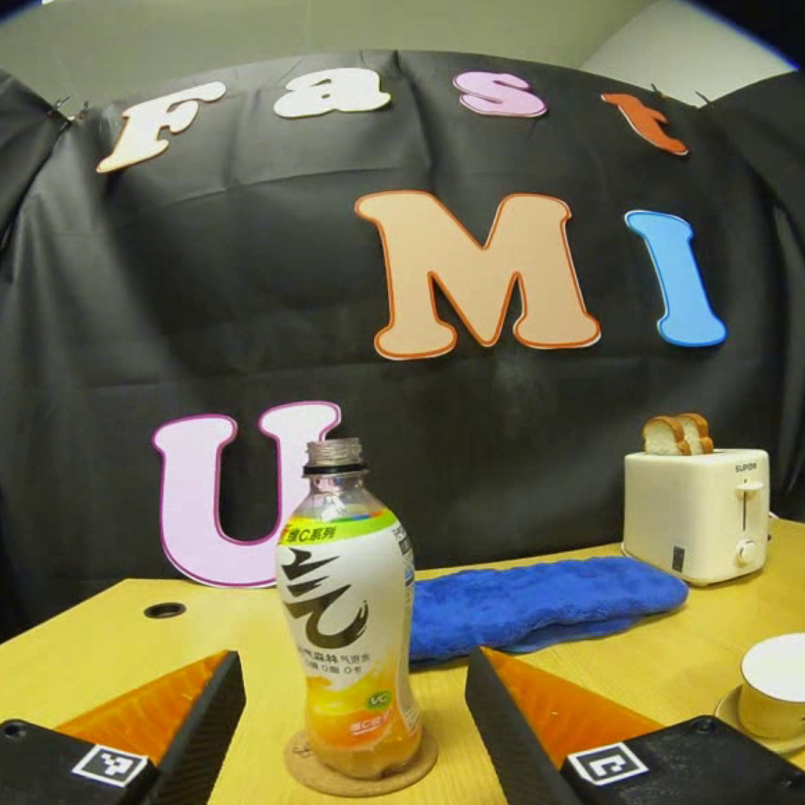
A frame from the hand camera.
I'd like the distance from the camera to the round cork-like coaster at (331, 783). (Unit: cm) The round cork-like coaster at (331, 783) appears at a camera distance of 19 centimeters.
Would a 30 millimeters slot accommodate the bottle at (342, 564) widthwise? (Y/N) N
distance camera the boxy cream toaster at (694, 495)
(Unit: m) Measured from the camera, the boxy cream toaster at (694, 495) is 0.41 meters away.
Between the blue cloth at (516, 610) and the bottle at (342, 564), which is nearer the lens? Of the blue cloth at (516, 610) and the bottle at (342, 564), the one nearer the lens is the bottle.
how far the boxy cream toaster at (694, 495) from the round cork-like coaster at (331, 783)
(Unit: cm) A string stretched from the boxy cream toaster at (694, 495) to the round cork-like coaster at (331, 783) would measure 48 centimeters.
